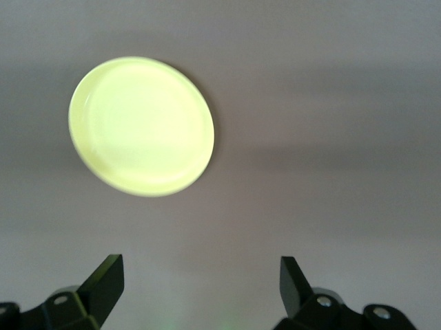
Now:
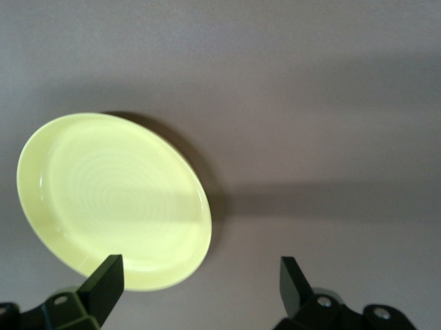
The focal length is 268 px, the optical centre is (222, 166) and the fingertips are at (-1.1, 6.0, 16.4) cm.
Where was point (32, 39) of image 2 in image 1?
[91, 1]
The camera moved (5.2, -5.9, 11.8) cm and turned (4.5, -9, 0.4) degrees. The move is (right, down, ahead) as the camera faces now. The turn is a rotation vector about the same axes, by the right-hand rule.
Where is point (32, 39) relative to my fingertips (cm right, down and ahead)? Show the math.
Match in image 1: (91, 1)
Lens distortion: small
Without the rotation = (91, 1) rotated by (-4.5, 9, -0.4) degrees = (143, 38)
Parallax in x = 143 - 32 = 111 px
Pixels from centre = 143 - 222 = -79 px
Depth = (focal length * move right - pixels from centre * move ahead) / parallax = (268 * 5.2 - (-79) * 11.8) / 111 = (1393.6 - (-932.2)) / 111 = 2325.8 / 111 = 21.0 cm
Right of the camera ≈ -15.1 cm
Down from the camera ≈ -10.0 cm
Offset = (right, down, depth) - fingertips = (-15.1, -10.0, 21.0) - (-1.1, 6.0, 16.4) = (-14.0, -16.0, 4.6) cm
If I closed now, would that point be between the fingertips? no
